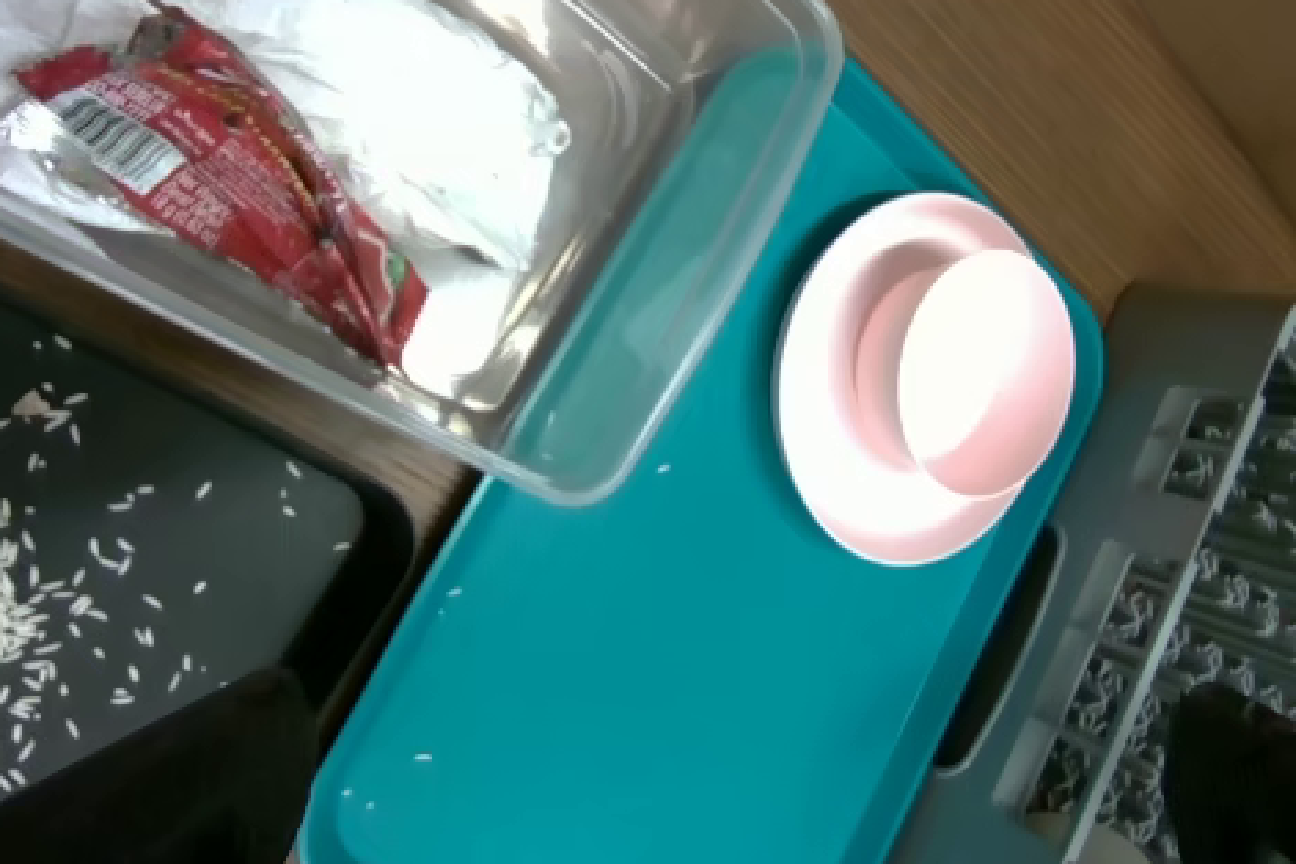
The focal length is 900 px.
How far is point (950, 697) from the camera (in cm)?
49.7
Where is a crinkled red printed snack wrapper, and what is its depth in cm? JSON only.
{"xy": [185, 127], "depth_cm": 24.6}
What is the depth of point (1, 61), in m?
0.23
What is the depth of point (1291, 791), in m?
0.07
